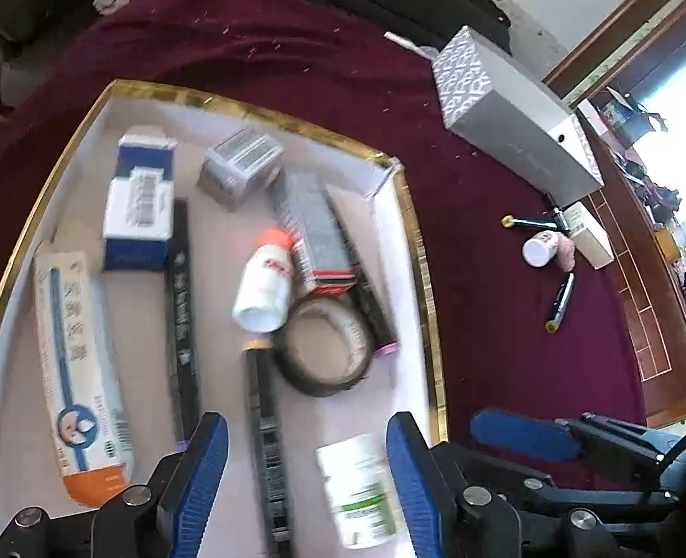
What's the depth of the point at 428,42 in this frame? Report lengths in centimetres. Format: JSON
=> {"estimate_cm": 125.0}
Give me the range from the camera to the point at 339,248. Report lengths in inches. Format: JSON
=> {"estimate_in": 9.2}
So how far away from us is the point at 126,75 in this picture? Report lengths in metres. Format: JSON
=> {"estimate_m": 0.244}
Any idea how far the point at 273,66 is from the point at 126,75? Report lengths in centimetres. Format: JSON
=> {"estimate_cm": 15.3}
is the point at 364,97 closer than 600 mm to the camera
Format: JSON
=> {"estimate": true}
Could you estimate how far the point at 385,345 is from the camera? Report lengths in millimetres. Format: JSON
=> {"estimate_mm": 233}
